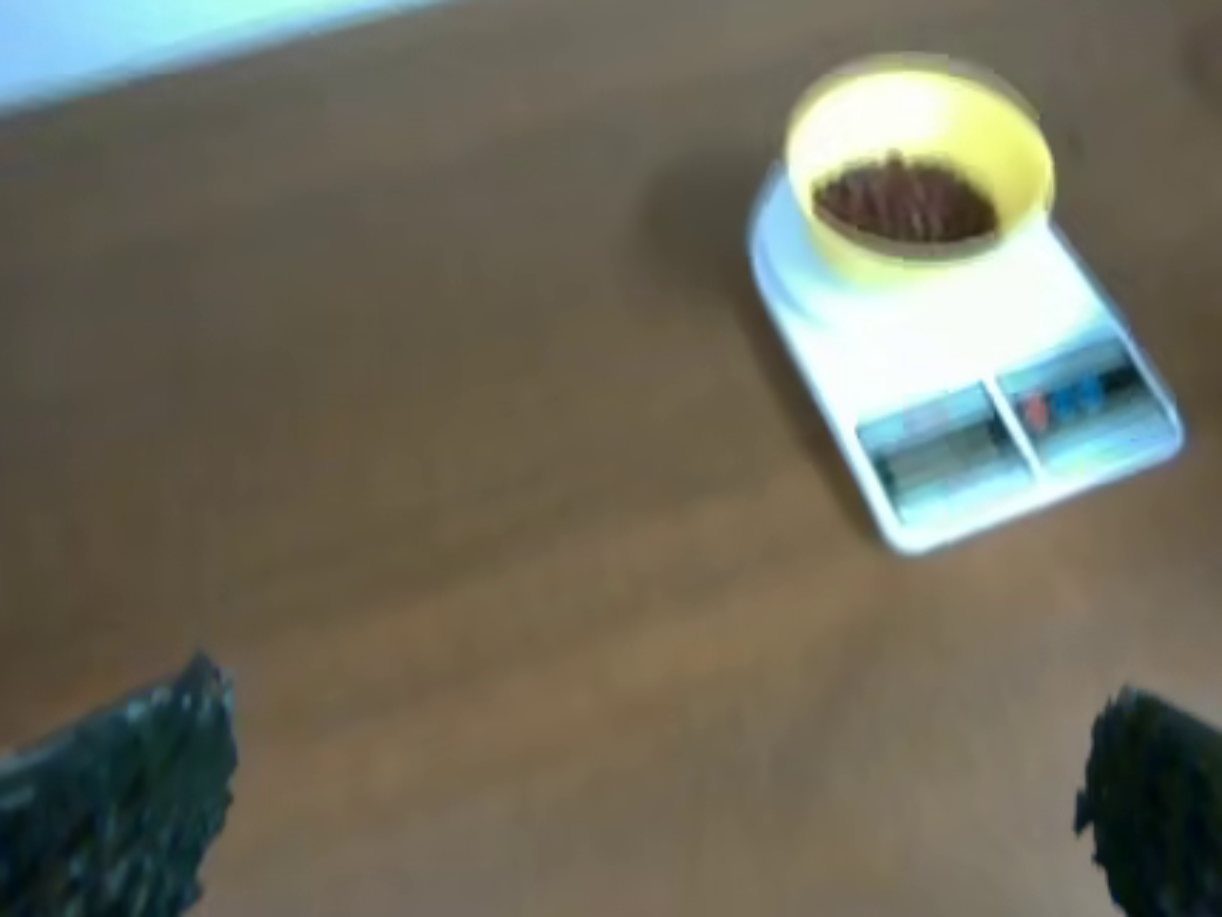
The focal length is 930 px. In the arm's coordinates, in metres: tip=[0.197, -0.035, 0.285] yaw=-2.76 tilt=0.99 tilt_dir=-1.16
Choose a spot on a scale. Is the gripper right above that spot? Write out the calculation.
Scale: at (995, 400)
Going straight down, the gripper lands at: (707, 891)
Gap right in the image ≈ 0.136 m
Gap up in the image ≈ 0.203 m
Image right, in the arm's axes = (cos(yaw), sin(yaw)) = (cos(-2.76), sin(-2.76)) = (-0.928, -0.372)
Image up, in the arm's axes = (-sin(yaw), cos(yaw)) = (0.372, -0.928)
Move = gap right × image right + gap up × image up = 0.136 × (-0.928, -0.372) + 0.203 × (0.372, -0.928) = (-0.051, -0.239) m
Target = tip + move = (0.197, -0.035) + (-0.051, -0.239) = (0.146, -0.274) m
Length of the move = √((-0.051)² + (-0.239)²) = 0.244 m
Lined up (within 0.02 m)? 0.244 ≥ 0.02, so no
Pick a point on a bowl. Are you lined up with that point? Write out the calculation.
Bowl: at (918, 106)
Going straight down, the gripper lands at: (707, 891)
Gap right in the image ≈ 0.109 m
Gap up in the image ≈ 0.342 m
Image right, in the arm's axes = (cos(yaw), sin(yaw)) = (cos(-2.76), sin(-2.76)) = (-0.928, -0.372)
Image up, in the arm's axes = (-sin(yaw), cos(yaw)) = (0.372, -0.928)
Move = gap right × image right + gap up × image up = 0.109 × (-0.928, -0.372) + 0.342 × (0.372, -0.928) = (0.026, -0.358) m
Target = tip + move = (0.197, -0.035) + (0.026, -0.358) = (0.223, -0.393) m
Length of the move = √(0.026² + (-0.358)²) = 0.359 m
Lined up (within 0.02 m)? 0.359 ≥ 0.02, so no
